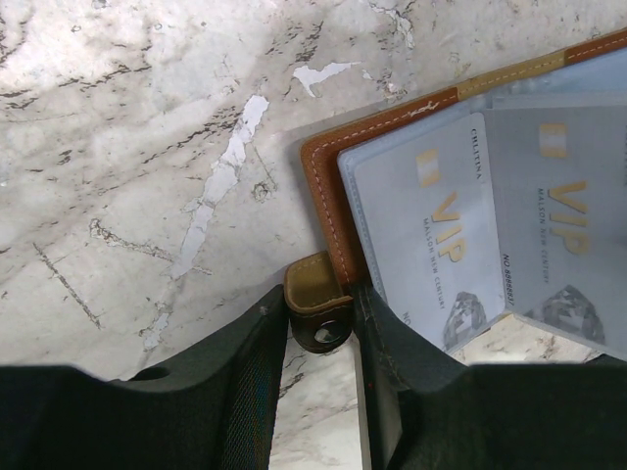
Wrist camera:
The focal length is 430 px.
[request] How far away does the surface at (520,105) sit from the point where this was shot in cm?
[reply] 13 centimeters
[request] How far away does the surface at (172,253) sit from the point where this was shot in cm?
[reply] 14 centimeters
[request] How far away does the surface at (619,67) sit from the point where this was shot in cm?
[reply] 14 centimeters
